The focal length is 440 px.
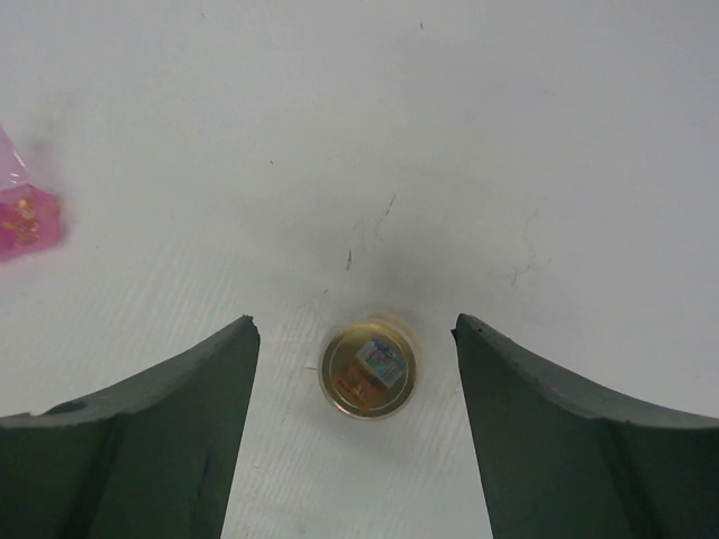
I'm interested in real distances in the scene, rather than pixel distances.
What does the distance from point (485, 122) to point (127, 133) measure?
23.6 cm

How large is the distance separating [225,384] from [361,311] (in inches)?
6.20

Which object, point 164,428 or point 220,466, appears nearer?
point 164,428

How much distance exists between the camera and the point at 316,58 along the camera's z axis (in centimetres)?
29.2

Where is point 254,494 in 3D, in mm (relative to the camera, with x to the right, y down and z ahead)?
(-62, 127, 253)

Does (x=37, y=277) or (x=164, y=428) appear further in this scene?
(x=37, y=277)

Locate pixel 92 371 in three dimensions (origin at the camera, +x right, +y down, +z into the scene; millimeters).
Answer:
(-165, 59, 268)

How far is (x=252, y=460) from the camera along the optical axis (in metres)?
0.26

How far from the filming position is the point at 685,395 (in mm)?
251

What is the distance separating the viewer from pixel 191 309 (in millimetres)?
271

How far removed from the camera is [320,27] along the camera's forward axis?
0.29 m

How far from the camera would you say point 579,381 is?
9.0 cm

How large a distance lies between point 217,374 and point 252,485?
7.04 inches

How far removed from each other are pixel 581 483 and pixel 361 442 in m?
0.20

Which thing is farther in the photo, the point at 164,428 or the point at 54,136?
the point at 54,136

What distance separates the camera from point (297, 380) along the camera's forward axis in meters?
0.26

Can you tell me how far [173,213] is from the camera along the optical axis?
11.03 inches

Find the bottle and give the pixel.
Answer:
(370,368)
